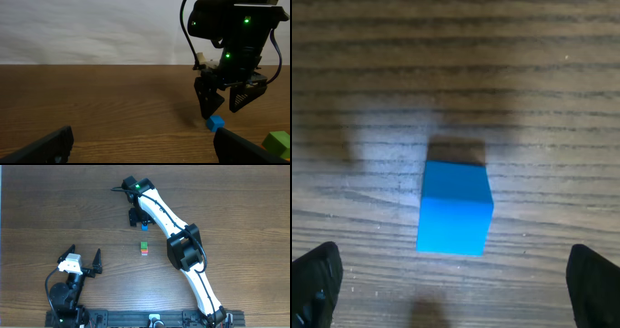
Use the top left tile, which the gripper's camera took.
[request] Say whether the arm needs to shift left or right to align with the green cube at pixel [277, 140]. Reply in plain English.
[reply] To reach the green cube at pixel [277, 140], the hand has to go right.
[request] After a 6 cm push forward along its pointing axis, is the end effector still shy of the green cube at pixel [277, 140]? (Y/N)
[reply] Y
